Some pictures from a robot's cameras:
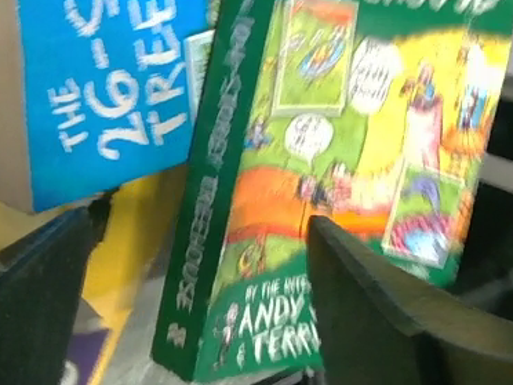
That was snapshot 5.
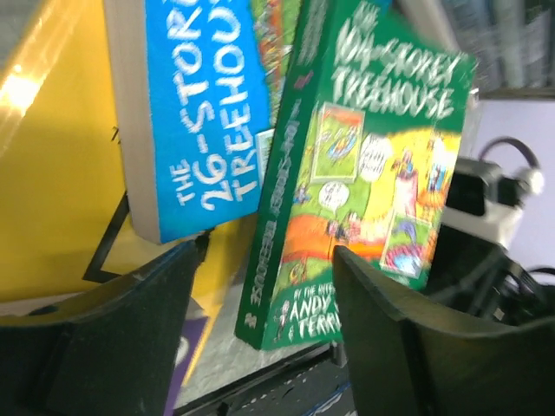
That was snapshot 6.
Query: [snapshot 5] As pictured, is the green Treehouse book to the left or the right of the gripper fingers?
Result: Right.
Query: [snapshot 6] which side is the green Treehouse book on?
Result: Right.
